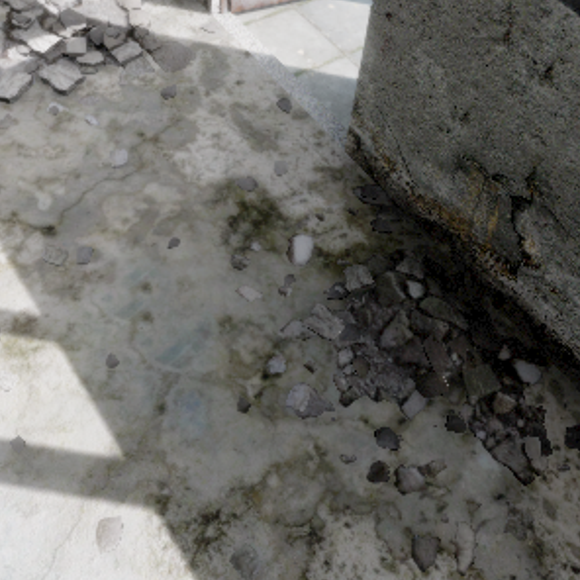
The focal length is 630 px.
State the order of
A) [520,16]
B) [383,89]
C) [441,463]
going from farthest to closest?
[383,89] → [441,463] → [520,16]

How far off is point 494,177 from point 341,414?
207 cm

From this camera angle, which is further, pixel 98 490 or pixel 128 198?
pixel 128 198

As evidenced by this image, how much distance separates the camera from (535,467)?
4586mm

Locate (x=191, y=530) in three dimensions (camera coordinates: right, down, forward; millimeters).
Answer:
(-600, 1499, 4333)

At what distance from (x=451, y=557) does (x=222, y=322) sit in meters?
2.32

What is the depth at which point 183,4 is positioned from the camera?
6907 millimetres

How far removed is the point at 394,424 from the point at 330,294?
114 centimetres

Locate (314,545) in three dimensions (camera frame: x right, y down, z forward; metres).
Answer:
(0.19, 1.62, 4.31)

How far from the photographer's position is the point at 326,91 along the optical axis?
21.3 ft

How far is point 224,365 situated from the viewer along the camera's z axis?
16.0 feet

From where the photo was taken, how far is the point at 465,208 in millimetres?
4871

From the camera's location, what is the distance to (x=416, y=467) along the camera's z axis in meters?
4.57

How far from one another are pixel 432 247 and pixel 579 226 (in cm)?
165

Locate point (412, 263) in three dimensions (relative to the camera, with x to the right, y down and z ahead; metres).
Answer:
(1.05, -0.24, 5.23)

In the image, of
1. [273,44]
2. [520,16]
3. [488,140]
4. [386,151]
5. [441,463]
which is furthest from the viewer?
[273,44]

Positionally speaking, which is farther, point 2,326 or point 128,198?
point 128,198

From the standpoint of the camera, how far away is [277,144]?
5.97m

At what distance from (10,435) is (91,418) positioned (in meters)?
0.50

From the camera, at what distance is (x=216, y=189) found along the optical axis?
18.6 ft

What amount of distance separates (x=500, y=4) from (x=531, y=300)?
2.29 m

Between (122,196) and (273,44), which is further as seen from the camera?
(273,44)

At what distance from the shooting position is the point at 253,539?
170 inches
